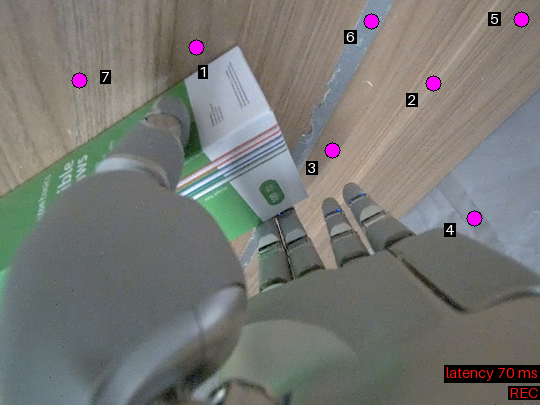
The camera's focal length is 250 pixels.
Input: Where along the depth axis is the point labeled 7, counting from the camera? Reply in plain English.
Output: The point labeled 7 sits about 13.3 centimetres away.
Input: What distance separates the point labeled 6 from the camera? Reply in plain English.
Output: It's roughly 16.0 centimetres from the lens.
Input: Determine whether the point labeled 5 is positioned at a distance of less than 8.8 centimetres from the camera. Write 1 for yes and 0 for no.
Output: 0
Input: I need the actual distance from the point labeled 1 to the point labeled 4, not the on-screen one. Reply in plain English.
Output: Estimated: 37.6 centimetres.
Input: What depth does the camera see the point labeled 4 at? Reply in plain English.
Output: I'd say 32.5 centimetres.
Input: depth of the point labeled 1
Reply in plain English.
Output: 13.9 centimetres, roughly.
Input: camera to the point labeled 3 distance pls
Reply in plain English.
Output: 23.7 centimetres.
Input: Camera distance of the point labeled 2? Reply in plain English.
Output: Roughly 21.8 centimetres from the viewpoint.
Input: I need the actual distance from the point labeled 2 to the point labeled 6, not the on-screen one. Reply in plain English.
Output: Roughly 9.9 centimetres in a straight line.
